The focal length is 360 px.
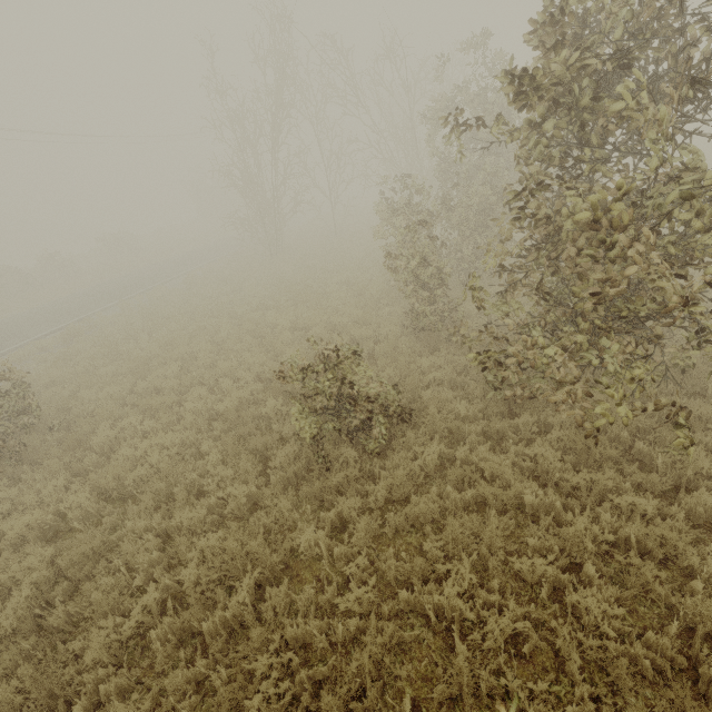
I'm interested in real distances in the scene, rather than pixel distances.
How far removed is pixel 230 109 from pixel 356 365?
21920 millimetres

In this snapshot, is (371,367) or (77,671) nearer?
(77,671)

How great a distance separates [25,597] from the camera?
5027 millimetres

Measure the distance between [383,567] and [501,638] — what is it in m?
1.51

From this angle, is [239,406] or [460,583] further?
[239,406]

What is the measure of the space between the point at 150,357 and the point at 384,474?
988 cm

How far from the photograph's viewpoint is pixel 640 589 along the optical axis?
4.11 m

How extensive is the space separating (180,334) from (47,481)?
747 centimetres

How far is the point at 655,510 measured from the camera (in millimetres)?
4770

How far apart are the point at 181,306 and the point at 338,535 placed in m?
15.1

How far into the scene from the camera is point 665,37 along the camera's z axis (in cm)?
324

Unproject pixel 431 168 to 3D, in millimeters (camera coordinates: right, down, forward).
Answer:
(4657, -11626, 22078)

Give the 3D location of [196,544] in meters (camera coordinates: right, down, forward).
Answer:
(-2.36, 2.79, 5.27)

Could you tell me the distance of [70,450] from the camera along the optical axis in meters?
8.13

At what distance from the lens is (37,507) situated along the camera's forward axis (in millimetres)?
6383

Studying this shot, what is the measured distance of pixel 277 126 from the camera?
20.3 meters

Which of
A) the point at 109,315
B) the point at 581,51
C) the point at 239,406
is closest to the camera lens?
the point at 581,51

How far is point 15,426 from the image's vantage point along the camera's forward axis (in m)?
8.01

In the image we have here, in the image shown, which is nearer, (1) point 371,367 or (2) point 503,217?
(2) point 503,217

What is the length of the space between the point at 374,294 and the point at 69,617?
11.6 m

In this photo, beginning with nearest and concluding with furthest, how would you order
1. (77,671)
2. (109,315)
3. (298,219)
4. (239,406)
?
(77,671) < (239,406) < (109,315) < (298,219)

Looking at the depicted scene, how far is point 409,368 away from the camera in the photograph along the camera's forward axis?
28.4 ft

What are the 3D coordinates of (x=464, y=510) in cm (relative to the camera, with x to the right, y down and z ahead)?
(168, 238, 551)
